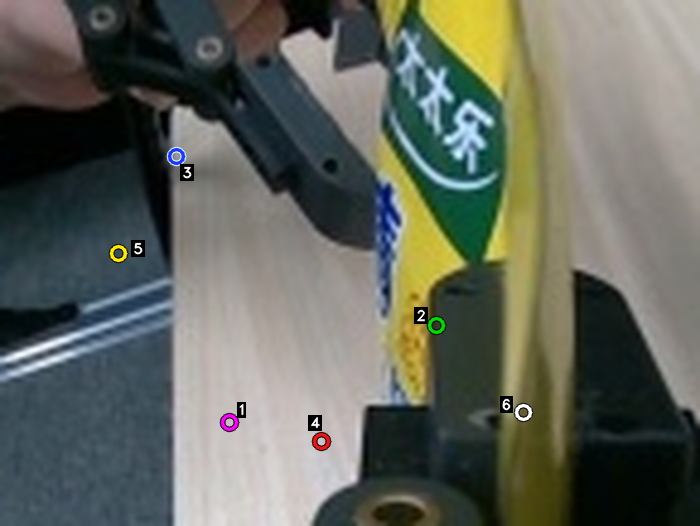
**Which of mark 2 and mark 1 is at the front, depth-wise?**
mark 2

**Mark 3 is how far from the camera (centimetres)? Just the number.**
42.9

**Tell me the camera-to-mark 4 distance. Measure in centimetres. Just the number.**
31.2

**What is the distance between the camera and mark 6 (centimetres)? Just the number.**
7.7

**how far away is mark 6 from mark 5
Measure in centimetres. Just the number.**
139.5

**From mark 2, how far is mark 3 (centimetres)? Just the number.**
34.9

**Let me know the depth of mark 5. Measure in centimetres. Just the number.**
143.5

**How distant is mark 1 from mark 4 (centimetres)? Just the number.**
3.5

